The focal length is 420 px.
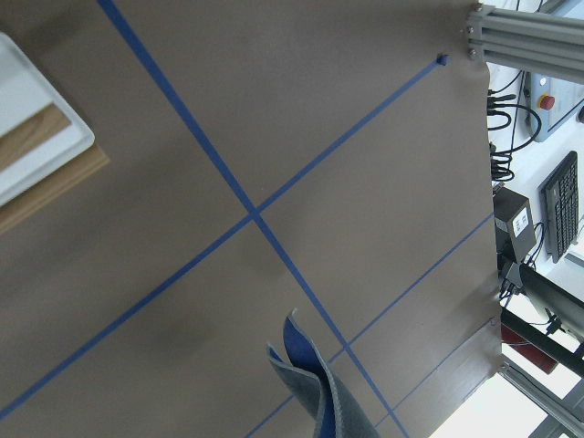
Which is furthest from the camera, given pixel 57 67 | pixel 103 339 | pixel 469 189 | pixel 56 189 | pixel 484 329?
pixel 484 329

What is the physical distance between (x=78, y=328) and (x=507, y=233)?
3.132ft

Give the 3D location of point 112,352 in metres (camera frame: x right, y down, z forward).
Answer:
(-0.209, 0.153, 0.493)

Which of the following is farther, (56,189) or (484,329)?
(484,329)

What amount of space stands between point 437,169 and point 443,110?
10.0cm

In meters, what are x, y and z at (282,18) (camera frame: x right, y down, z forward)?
(-0.010, -0.198, 0.414)

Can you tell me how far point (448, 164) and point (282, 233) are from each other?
1.029ft

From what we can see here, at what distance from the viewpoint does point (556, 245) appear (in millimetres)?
1368

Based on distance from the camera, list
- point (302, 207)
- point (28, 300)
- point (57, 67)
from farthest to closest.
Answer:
1. point (302, 207)
2. point (28, 300)
3. point (57, 67)

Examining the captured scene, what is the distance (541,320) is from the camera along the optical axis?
4.138ft

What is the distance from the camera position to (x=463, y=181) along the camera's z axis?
732 mm

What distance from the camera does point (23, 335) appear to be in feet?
1.382

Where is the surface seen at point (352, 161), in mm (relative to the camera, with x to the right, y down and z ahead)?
(79, -80, 561)

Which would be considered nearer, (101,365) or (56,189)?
(56,189)

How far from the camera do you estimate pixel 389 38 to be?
49.8cm

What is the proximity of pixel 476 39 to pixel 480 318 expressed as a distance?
2.524ft

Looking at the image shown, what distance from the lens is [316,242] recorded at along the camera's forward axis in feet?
1.960

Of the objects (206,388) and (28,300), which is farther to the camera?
(206,388)

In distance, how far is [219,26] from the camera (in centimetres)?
38.4

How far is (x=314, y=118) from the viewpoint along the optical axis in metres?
0.492

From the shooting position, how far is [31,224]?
376 mm

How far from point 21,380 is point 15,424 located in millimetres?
65

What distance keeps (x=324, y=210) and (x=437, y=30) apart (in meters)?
0.268
